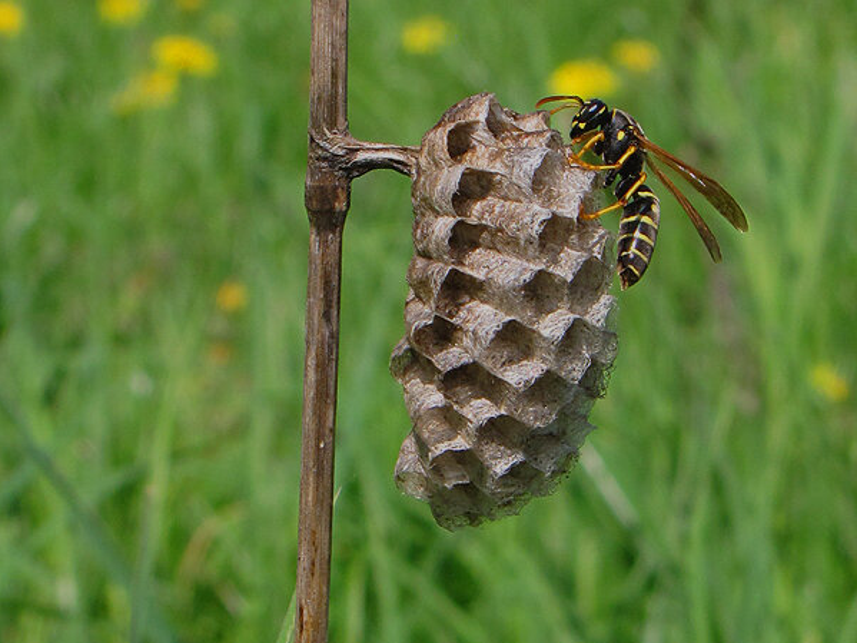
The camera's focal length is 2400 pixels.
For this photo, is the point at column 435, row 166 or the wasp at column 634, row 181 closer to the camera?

the point at column 435, row 166

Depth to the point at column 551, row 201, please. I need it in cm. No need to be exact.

roughly 22 cm

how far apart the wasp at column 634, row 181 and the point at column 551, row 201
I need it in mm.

roughly 71 mm

